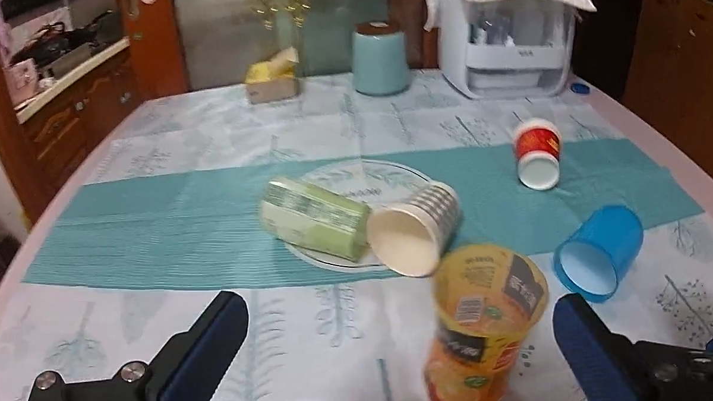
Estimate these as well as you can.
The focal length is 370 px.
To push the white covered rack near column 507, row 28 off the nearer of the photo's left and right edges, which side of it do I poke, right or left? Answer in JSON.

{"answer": "left"}

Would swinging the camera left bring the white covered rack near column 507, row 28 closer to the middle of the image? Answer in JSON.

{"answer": "no"}

